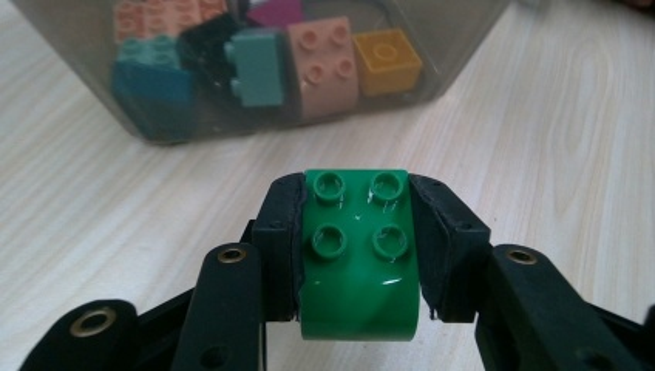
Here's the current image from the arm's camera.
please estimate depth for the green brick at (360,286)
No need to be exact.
I'd estimate 9 centimeters.
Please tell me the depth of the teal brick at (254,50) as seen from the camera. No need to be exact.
That's 14 centimeters.
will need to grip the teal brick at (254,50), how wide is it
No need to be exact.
About 2 centimeters across.
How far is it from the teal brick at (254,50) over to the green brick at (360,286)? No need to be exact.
Best guess: 10 centimeters.
